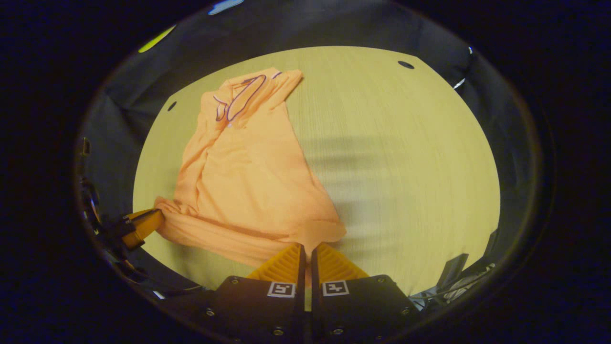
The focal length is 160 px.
Query: Could you estimate how far pixel 424,209 is from the camera (mm)?
Result: 152
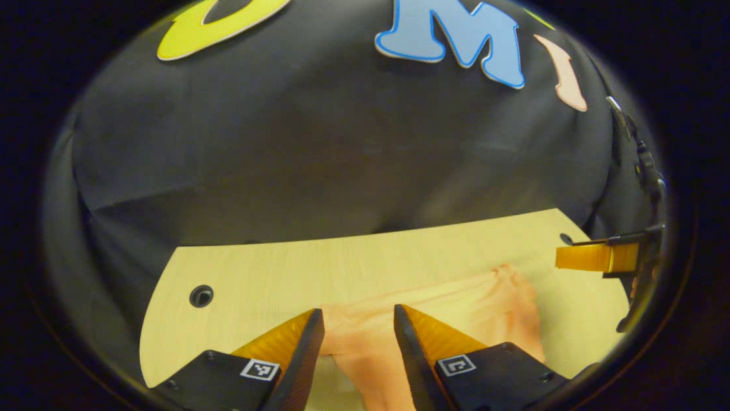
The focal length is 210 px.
Query: Could you estimate how far pixel 472,244 is from the camera (mm)?
Result: 470
